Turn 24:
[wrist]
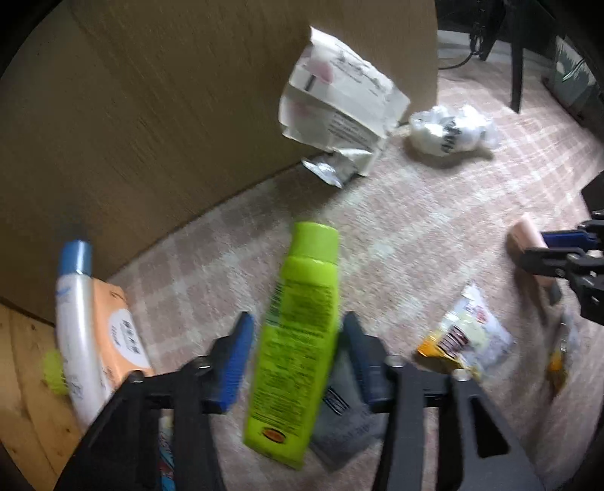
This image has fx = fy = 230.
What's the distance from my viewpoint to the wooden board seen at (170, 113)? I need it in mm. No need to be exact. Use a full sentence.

The estimated depth of the wooden board seen at (170, 113) from the camera is 102 millimeters.

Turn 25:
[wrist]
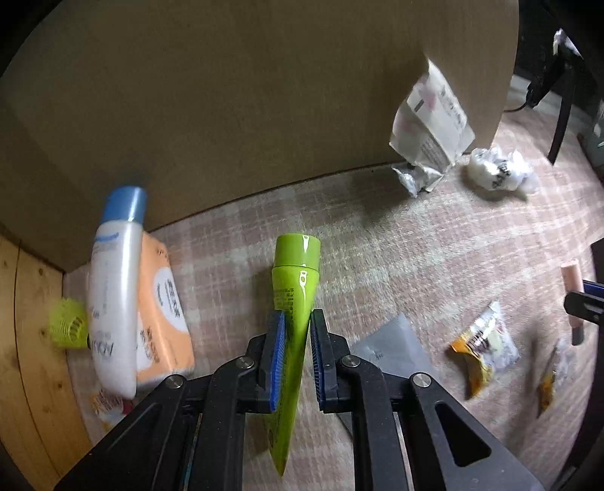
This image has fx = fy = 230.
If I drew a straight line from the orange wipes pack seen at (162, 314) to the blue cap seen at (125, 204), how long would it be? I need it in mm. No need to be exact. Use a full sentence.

The blue cap seen at (125, 204) lies at a distance from the orange wipes pack seen at (162, 314) of about 66 millimeters.

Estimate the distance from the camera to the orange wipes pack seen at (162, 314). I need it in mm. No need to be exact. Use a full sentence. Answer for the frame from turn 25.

From the lens, the orange wipes pack seen at (162, 314) is about 113 millimeters away.

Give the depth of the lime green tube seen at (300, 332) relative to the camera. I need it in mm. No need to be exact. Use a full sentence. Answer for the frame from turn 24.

The camera sees the lime green tube seen at (300, 332) at a depth of 116 millimeters.

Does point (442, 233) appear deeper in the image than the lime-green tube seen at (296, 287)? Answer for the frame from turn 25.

Yes.

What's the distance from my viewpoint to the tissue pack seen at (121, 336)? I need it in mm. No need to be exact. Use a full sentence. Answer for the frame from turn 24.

The distance from the camera to the tissue pack seen at (121, 336) is 131 millimeters.

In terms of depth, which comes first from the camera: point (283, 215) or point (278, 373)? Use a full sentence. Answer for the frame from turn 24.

Of point (283, 215) and point (278, 373), the one in front from the camera's view is point (278, 373).

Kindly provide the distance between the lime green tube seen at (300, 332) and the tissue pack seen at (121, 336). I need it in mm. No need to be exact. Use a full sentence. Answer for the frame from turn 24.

Measured point to point, the lime green tube seen at (300, 332) and the tissue pack seen at (121, 336) are 138 millimeters apart.

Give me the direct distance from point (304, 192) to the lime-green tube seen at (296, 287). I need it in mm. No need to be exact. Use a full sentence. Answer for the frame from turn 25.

A straight line from point (304, 192) to the lime-green tube seen at (296, 287) would be 74 millimeters long.

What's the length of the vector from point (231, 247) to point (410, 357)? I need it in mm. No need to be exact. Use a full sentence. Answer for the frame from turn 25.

Point (231, 247) and point (410, 357) are 132 millimeters apart.

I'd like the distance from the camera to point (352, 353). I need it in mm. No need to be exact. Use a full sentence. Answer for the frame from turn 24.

Point (352, 353) has a depth from the camera of 88 millimeters.

